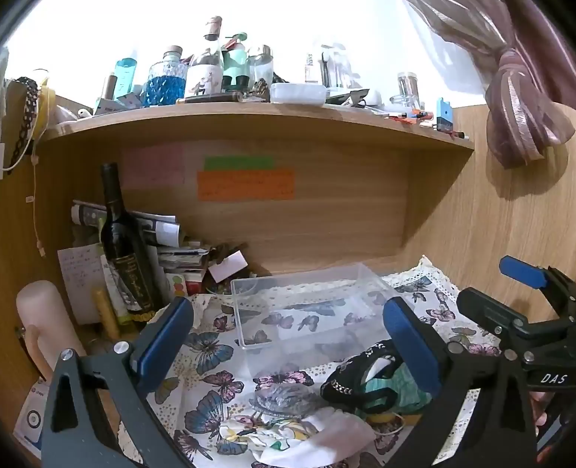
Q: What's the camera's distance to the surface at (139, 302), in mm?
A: The camera is 282 millimetres from the surface at (139, 302).
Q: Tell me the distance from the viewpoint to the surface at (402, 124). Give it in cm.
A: Approximately 27.6 centimetres.
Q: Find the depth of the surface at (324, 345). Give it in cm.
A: Around 27.1 centimetres.
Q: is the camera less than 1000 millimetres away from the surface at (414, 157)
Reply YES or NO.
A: YES
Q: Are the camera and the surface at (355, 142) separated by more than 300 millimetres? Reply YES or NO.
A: YES
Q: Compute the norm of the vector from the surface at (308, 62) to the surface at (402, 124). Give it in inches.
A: Around 10.1 inches.
